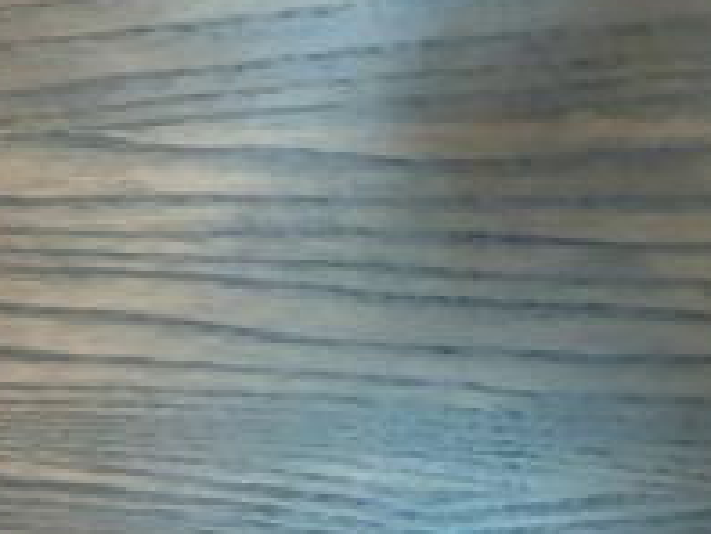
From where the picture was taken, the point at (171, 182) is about 22.2 cm away.
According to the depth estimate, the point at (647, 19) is 19.8 cm from the camera.
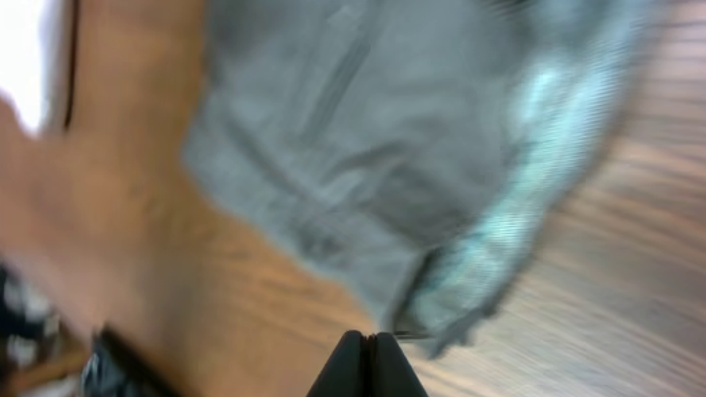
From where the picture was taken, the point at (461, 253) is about 25.8 cm away.
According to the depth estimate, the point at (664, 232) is 19.6 cm from the camera.
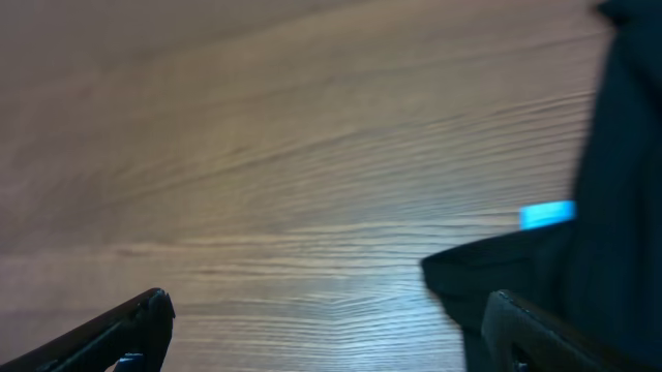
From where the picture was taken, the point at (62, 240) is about 43.8 cm away.
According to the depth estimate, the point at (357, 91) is 43.2 cm from the camera.
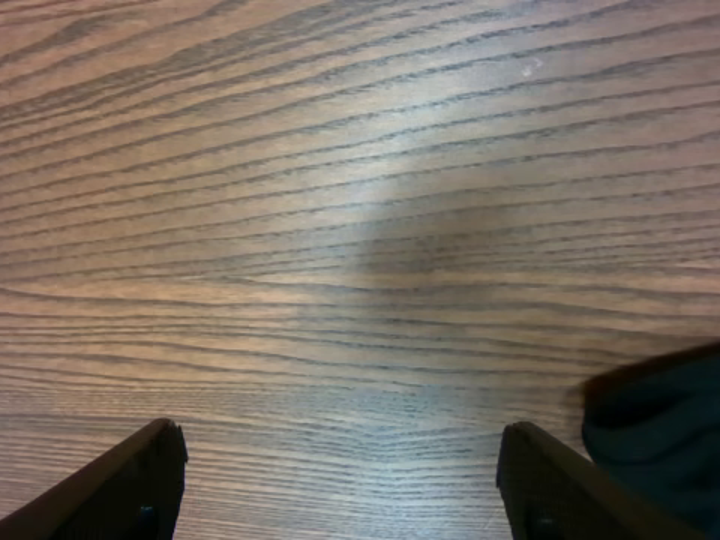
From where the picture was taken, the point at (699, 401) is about 19.7 cm away.
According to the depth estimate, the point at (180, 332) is 23.3 cm from the camera.
